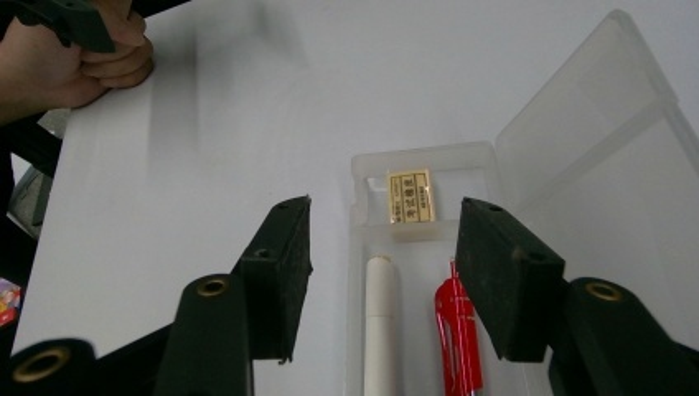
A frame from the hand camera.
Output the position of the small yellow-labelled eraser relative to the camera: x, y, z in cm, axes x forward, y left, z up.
(17.9, -3.0, 0.0)
